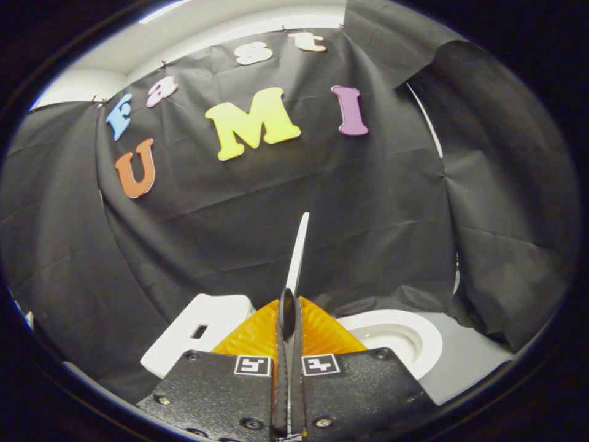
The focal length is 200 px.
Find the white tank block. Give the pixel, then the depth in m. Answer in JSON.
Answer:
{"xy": [193, 335], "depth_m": 0.355}

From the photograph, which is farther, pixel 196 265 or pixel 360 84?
pixel 196 265

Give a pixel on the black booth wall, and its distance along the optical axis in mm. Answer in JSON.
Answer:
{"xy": [261, 214], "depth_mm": 935}

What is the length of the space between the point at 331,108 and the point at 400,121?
357 mm

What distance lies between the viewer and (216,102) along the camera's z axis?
0.768 m

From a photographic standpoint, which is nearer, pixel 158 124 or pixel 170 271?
pixel 158 124

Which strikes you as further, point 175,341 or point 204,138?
point 204,138

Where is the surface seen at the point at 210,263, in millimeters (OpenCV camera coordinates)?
(-467, 268, 1014)

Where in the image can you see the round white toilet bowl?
[413,335]

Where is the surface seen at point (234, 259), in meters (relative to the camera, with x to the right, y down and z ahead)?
(-0.322, 0.238, 1.003)

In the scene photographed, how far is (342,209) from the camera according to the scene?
0.932 m

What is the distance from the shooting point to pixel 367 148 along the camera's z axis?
84.0cm

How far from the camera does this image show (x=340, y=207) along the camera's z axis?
3.050 feet

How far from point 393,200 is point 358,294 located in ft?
2.138

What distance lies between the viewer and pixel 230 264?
1011 millimetres

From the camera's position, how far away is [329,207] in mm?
929

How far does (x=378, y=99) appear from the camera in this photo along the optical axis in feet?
2.407

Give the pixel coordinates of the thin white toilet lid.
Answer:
[299,252]

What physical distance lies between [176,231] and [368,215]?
1033 mm

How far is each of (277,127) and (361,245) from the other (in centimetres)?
78.5

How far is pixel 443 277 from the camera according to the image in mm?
864
